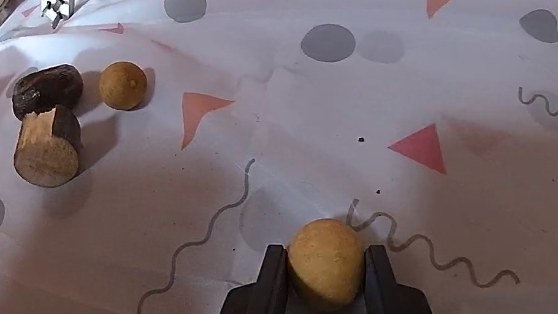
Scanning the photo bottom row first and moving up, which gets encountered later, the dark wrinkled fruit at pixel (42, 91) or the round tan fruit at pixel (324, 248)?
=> the dark wrinkled fruit
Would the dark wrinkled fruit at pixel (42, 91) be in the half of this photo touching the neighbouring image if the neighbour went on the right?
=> no
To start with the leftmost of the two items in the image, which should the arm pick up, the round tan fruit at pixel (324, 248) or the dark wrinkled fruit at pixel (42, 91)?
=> the dark wrinkled fruit
